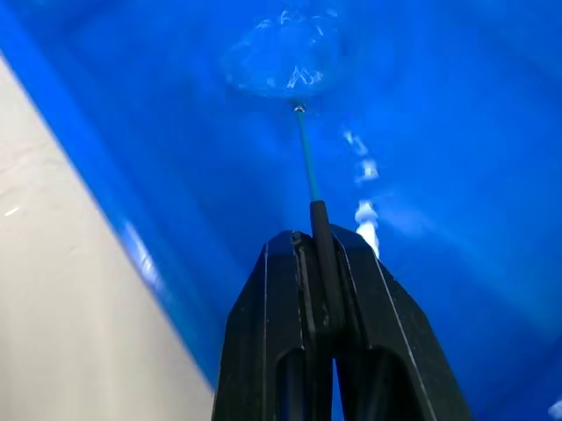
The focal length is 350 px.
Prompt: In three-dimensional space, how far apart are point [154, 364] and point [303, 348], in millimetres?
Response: Best guess: 122 millimetres.

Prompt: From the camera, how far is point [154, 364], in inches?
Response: Maybe 5.9 inches.

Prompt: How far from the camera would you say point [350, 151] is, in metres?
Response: Roughly 0.158 metres.

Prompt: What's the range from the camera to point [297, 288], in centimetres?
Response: Roughly 6.3 centimetres.

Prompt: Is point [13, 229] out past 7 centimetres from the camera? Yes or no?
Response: Yes.

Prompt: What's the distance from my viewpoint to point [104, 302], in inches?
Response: 6.3 inches.

